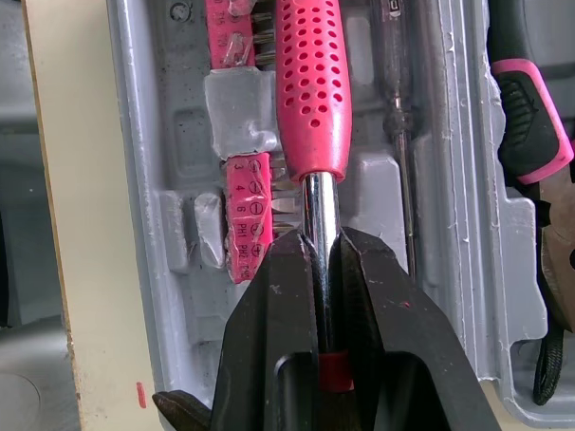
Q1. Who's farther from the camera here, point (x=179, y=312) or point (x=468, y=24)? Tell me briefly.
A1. When point (x=179, y=312) and point (x=468, y=24) are compared by camera distance, the farther is point (x=179, y=312).

